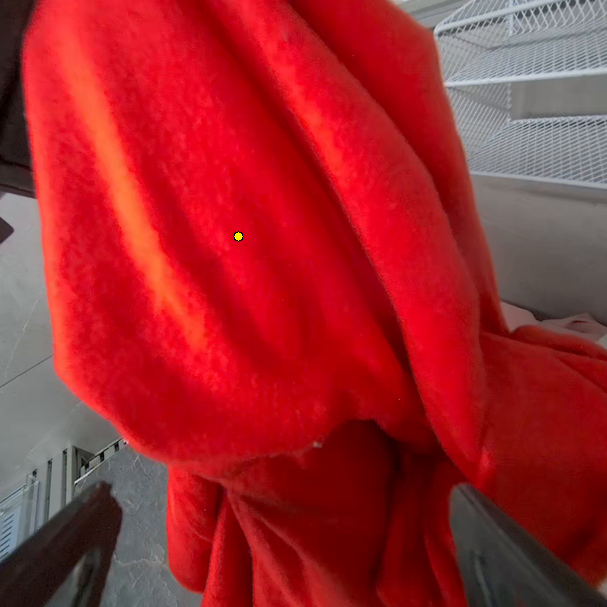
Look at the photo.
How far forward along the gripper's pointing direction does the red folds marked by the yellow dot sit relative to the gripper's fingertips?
~19 mm
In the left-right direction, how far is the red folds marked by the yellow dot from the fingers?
10 mm left
